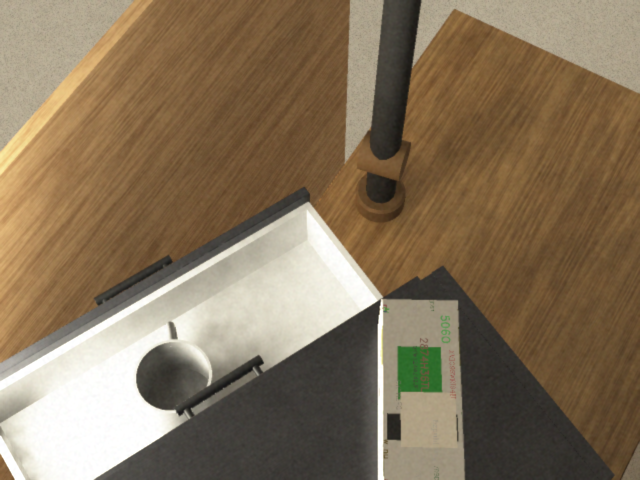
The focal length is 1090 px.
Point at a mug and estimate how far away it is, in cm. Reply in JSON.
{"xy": [171, 379], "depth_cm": 128.7}
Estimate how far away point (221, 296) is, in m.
1.342
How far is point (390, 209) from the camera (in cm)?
164.4
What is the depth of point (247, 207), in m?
2.072
